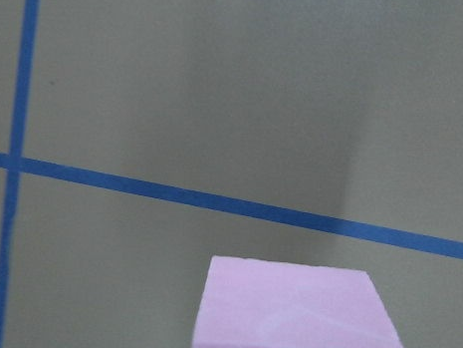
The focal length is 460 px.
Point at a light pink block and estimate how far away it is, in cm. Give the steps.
Pixel: (289, 333)
Edges: (194, 330), (394, 330)
Apparent size = 394 − 194 = 200 px
True size ≈ 5.3 cm
Depth = focal length × true size / apparent size = 460 × 5.3 / 200 = 12.2 cm
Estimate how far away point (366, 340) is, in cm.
11.8
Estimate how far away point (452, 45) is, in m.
0.269
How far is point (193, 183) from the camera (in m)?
0.296
